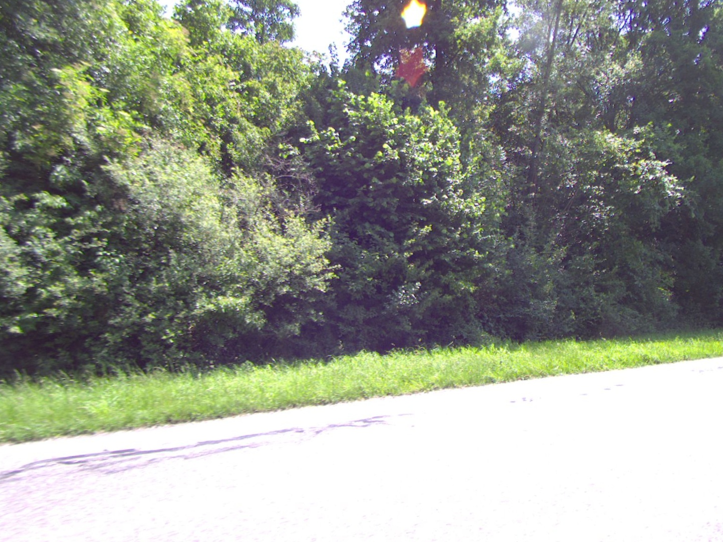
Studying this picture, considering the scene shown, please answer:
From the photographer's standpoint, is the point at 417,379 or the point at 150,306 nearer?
the point at 417,379

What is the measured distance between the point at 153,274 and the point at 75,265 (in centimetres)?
111

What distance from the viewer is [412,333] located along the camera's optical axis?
1141cm

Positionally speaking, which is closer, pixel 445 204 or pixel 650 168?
pixel 445 204

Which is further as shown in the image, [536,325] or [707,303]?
[707,303]

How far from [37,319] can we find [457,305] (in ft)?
28.2

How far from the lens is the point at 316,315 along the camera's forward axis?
31.4 ft

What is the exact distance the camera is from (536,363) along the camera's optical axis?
340 inches

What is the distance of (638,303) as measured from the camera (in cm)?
1741

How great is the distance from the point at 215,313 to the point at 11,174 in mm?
3937

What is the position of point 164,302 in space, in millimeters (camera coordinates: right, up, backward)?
(-3229, -504, -7974)

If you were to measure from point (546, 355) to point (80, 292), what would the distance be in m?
7.75

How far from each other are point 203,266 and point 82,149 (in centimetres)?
263

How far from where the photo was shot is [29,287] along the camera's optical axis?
681 centimetres

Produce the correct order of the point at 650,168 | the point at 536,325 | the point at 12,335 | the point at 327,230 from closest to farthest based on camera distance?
the point at 12,335 → the point at 327,230 → the point at 536,325 → the point at 650,168

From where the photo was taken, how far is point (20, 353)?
2.25 m

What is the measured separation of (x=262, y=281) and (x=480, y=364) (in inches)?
157

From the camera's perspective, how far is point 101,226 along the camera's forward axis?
7.59 m

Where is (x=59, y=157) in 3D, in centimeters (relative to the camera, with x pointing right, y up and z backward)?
(-537, 194, -862)

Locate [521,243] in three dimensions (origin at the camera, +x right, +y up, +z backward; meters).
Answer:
(4.69, 0.76, -14.68)

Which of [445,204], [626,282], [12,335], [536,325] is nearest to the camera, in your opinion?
[12,335]

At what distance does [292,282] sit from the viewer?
29.1 feet

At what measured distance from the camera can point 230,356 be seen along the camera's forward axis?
8.95 m
